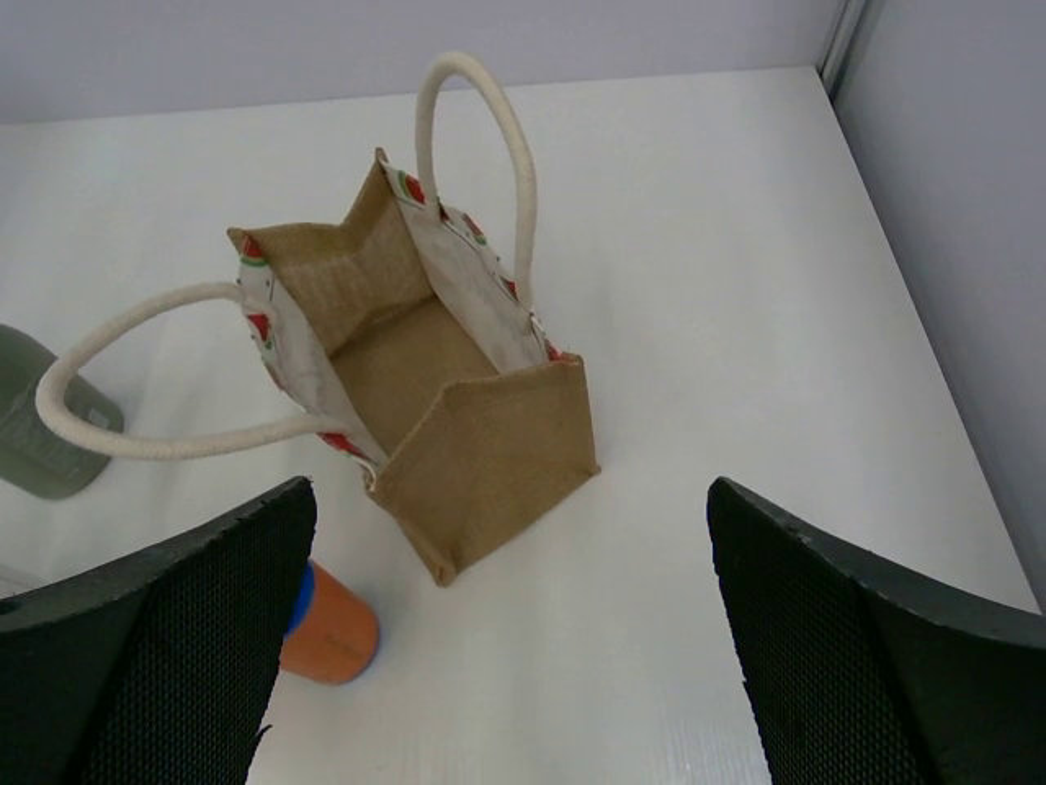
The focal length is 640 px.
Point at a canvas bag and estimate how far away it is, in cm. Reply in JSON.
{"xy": [394, 327], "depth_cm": 52.8}
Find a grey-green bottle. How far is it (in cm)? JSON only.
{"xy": [41, 462], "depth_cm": 44.1}
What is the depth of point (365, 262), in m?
0.43
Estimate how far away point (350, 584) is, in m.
0.43
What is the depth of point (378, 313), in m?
0.49
